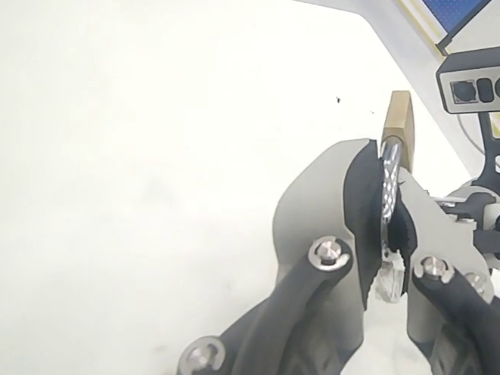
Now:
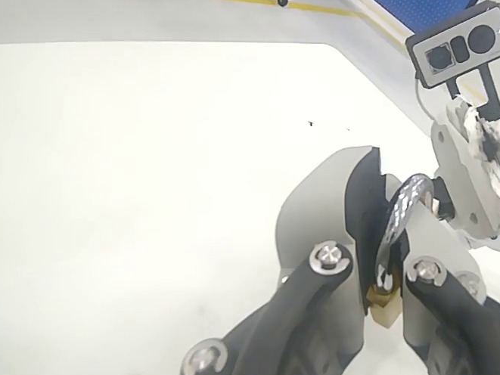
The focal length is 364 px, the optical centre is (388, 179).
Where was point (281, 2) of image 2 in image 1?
out of view
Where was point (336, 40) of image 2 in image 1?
out of view
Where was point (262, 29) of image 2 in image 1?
out of view
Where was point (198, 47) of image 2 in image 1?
out of view
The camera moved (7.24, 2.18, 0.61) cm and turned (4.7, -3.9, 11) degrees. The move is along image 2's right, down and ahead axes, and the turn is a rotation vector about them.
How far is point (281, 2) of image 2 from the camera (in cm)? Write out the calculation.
In image 1: out of view, so can't triangulate
Depth by eye: about 253.2 cm
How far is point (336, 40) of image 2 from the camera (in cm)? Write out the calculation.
In image 1: out of view, so can't triangulate
Depth by eye: about 265.4 cm
